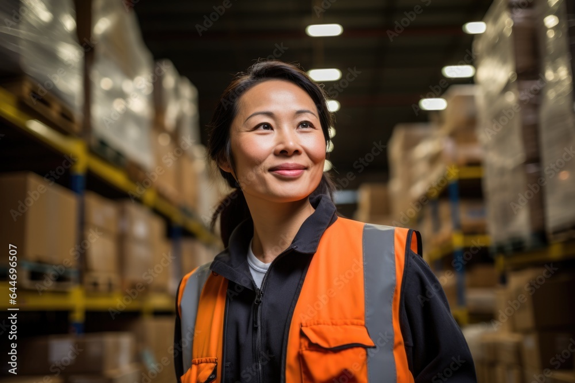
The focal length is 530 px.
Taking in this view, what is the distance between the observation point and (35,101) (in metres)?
2.73

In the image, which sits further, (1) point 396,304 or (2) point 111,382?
(2) point 111,382

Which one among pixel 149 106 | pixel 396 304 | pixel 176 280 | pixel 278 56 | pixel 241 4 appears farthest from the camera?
pixel 278 56

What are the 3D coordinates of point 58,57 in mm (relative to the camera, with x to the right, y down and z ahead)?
(-1258, -741, 2941)

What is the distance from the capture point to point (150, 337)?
4.72 meters

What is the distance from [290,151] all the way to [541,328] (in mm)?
2275

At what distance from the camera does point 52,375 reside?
2.97 m

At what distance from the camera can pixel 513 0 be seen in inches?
140

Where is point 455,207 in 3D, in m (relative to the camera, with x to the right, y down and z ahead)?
(1.79, 0.17, 5.70)

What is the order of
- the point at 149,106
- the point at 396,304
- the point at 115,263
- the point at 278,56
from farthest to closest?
the point at 278,56
the point at 149,106
the point at 115,263
the point at 396,304

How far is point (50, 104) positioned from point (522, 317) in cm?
306

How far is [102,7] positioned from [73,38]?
70 cm

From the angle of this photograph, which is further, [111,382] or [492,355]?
[492,355]

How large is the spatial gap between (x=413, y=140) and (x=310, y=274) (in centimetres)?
630

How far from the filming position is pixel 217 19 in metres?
8.62

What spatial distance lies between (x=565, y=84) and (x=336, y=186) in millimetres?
1490

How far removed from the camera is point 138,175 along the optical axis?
4.61 meters

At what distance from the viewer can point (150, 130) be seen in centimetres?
521

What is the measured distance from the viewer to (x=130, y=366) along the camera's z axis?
374 cm

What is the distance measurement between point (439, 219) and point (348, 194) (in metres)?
15.4

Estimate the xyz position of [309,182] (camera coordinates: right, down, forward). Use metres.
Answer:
(0.07, -0.03, 1.70)

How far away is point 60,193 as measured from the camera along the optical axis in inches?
122

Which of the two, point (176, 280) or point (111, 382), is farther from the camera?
point (176, 280)
